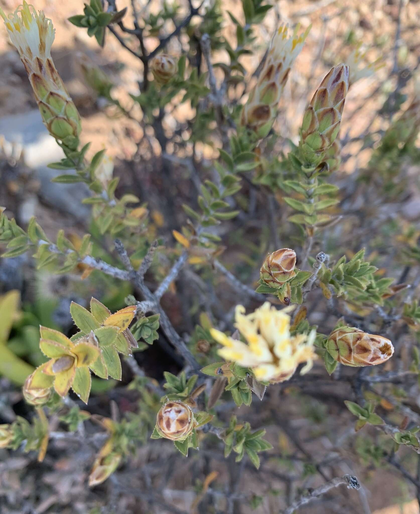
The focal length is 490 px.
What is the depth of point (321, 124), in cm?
15.6
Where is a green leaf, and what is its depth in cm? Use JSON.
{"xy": [82, 383], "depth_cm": 13.4}
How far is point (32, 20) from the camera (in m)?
0.158
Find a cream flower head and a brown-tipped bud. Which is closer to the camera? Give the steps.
Cream flower head: at (267, 344), depth ≈ 12.2 cm
Brown-tipped bud: at (272, 80), depth ≈ 17.9 cm
Comparison: 12.2 < 17.9
Closer: cream flower head
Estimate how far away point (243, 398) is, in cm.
14.8
